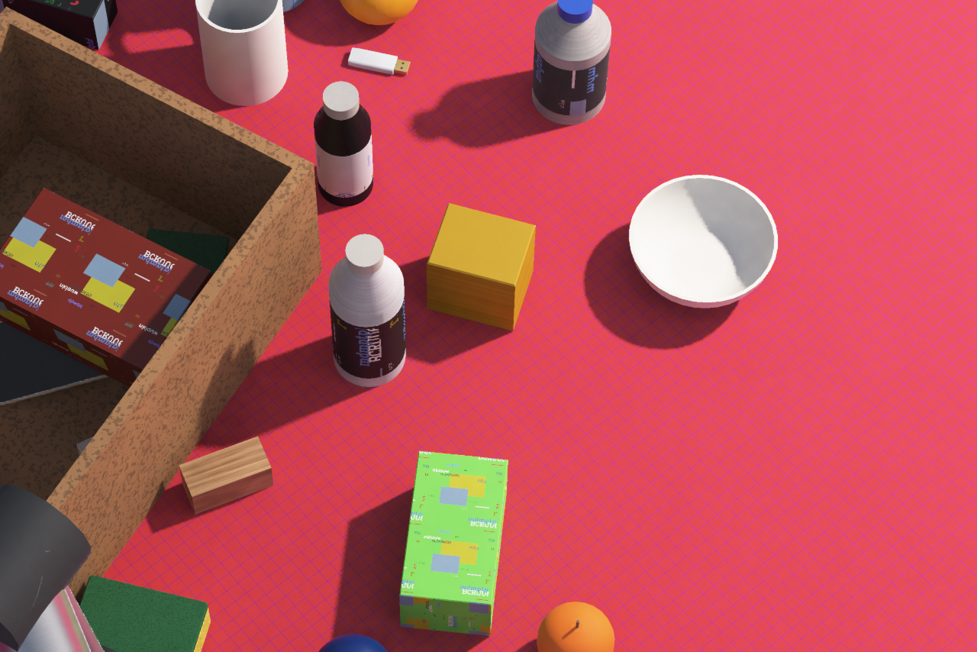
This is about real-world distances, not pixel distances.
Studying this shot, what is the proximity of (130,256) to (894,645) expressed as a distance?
68.7 centimetres

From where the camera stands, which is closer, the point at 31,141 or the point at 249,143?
the point at 249,143

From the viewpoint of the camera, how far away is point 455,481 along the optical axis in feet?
7.225

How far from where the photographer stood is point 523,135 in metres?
2.438

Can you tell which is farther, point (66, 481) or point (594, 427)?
point (594, 427)

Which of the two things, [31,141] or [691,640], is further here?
[31,141]

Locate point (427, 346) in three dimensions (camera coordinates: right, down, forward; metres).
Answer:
(-0.052, 0.017, 2.333)

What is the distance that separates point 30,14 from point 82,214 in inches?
11.35

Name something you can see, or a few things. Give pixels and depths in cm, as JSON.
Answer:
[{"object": "box", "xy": [93, 287], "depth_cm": 222.6}]

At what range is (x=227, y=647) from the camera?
7.208 feet

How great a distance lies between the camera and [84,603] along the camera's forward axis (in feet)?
7.138

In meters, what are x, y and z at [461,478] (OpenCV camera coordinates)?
(-0.022, 0.121, 2.204)

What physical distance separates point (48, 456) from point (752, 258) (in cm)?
61.6

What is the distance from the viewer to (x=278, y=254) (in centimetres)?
224.6

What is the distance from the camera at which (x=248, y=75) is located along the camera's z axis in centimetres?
240.9

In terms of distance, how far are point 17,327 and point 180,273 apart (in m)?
0.157

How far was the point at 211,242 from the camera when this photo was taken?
92.40 inches

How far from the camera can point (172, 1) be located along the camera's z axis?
2504 millimetres
